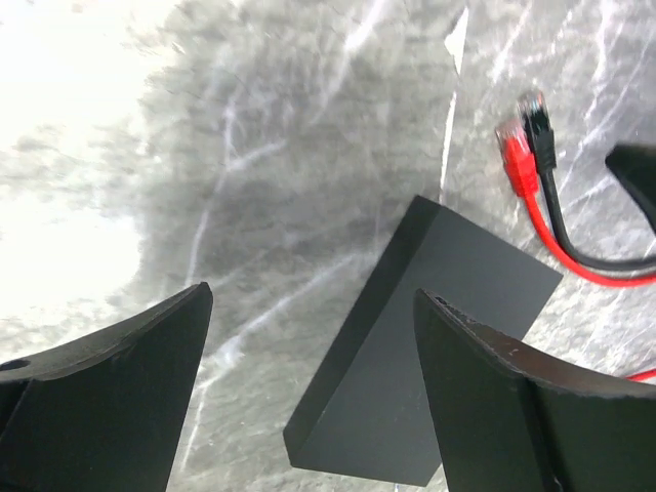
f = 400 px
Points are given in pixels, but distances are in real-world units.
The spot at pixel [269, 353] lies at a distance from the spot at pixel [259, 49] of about 14.6 cm.
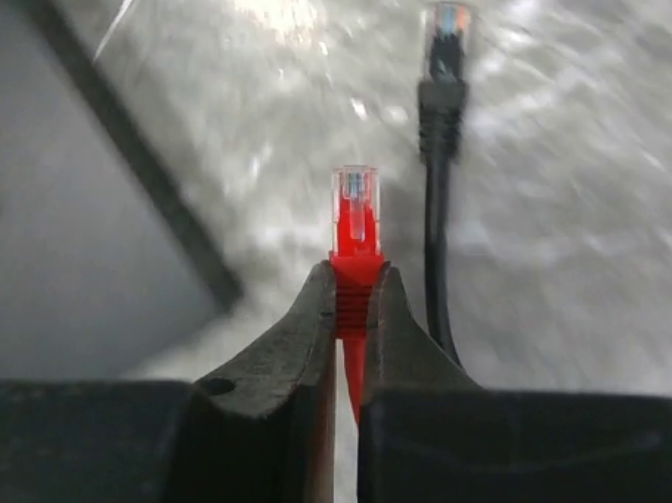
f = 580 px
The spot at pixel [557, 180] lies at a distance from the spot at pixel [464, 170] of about 2.8 cm.
